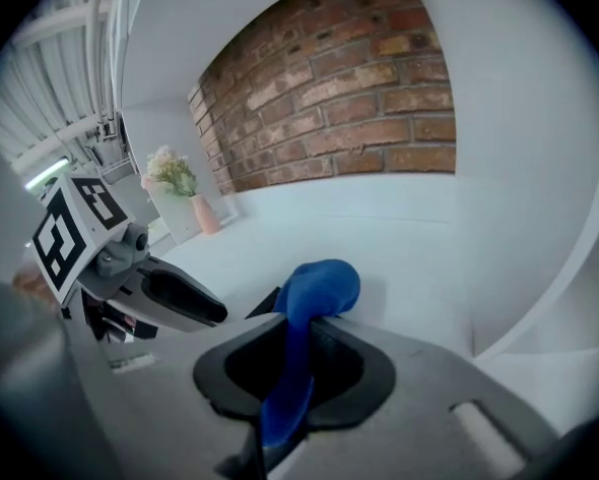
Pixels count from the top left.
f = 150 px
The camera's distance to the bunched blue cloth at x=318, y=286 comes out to 11.4cm.
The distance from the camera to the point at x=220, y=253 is 32.1cm.
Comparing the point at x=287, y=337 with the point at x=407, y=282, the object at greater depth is the point at x=407, y=282.
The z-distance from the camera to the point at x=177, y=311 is 10.2cm.
